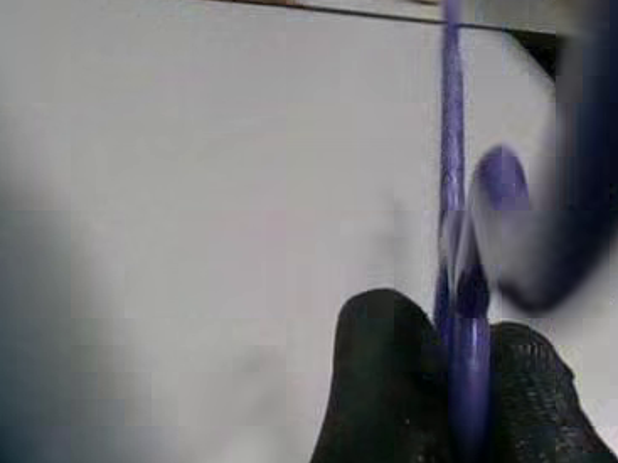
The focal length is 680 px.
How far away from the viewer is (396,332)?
77 millimetres

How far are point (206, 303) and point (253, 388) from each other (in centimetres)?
5.9

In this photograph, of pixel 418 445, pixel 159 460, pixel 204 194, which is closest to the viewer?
pixel 418 445

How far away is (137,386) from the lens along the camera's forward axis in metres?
0.28

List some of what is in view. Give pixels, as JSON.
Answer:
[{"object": "thin purple hanger", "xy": [452, 140]}]

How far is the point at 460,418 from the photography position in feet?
0.23

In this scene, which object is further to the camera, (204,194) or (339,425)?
(204,194)

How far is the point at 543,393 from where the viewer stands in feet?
0.22

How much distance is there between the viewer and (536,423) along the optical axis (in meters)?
0.06

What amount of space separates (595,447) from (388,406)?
0.02m

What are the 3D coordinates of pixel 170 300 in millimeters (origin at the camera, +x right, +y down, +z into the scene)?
(-63, 32, 323)

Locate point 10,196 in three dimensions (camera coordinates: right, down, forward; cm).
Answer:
(-15.9, -1.8, 39.3)

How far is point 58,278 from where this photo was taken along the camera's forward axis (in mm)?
334

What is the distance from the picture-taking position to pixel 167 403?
27.0 cm

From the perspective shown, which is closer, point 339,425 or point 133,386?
point 339,425

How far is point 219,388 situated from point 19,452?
2.88 inches

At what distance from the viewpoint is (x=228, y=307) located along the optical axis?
32.2 centimetres
